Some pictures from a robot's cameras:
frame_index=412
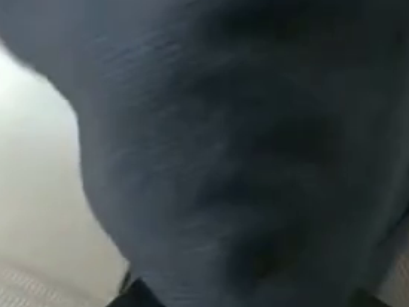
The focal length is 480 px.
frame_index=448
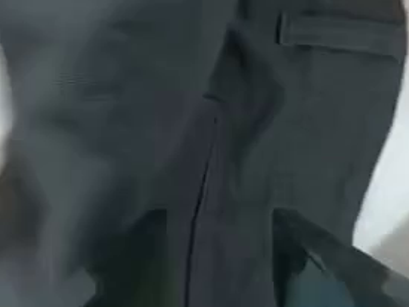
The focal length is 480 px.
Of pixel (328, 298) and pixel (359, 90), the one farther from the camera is pixel (359, 90).
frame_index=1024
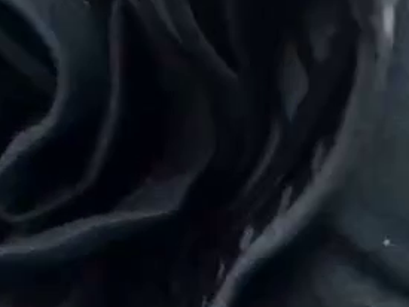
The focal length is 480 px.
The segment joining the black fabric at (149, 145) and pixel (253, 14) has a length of 1.3 in.
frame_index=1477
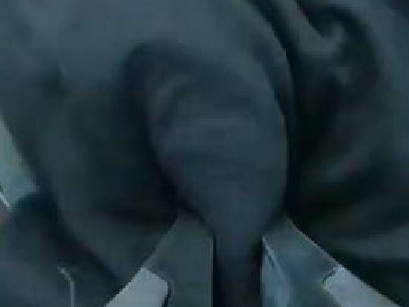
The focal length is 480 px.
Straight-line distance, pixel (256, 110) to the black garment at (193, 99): 0.5 in.
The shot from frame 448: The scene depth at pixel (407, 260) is 10.2 in.
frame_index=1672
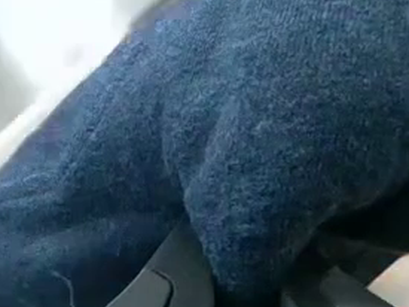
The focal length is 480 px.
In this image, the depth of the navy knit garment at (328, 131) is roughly 3.1 in.
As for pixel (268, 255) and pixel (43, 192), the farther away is pixel (43, 192).
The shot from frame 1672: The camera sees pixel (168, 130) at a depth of 3.8 in.
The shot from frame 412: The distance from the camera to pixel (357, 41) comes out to 3.0 in.
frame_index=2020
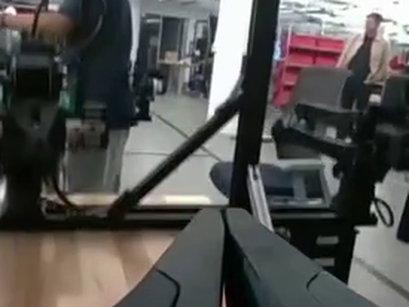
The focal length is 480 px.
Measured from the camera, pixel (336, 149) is 36.6 in away.
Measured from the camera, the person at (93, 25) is 69.1 in away.
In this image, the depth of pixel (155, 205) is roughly 33.8 in.
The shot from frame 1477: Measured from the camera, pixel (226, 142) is 3.9 in away.
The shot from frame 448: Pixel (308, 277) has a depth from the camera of 3.2 in.
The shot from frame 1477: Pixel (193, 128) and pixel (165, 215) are 1.0 in apart.
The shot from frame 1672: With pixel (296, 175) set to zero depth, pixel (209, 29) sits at 0.9 in.
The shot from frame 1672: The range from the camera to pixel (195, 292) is 2.6 in.
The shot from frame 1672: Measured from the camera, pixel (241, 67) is 3.5 in away.
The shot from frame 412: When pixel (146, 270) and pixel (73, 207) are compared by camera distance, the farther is pixel (73, 207).
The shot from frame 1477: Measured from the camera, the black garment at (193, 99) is 4.0 in away.
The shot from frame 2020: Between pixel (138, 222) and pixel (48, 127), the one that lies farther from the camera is pixel (138, 222).
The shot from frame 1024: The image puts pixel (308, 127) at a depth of 2.9 in.
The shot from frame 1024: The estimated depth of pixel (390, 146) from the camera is 2.6 in.
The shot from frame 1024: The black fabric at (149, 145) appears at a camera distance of 3.9 in.
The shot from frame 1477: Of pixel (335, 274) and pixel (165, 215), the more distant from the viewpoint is pixel (165, 215).
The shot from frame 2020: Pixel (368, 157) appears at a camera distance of 34.5 in.
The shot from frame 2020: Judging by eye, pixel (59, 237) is 28.3 in from the camera.
